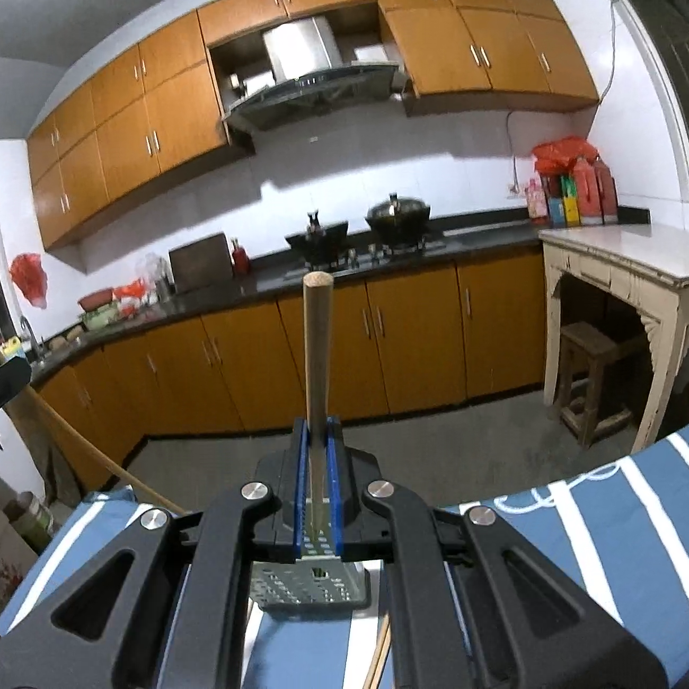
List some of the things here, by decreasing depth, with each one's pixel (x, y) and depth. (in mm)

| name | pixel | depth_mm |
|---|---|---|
| red plastic bag | [137, 289] | 2000 |
| red bottle | [241, 261] | 1859 |
| red plastic bowl | [91, 302] | 1854 |
| gas stove | [351, 263] | 1379 |
| red plastic bag | [558, 157] | 1192 |
| range hood | [311, 78] | 1073 |
| wooden stool | [580, 415] | 1036 |

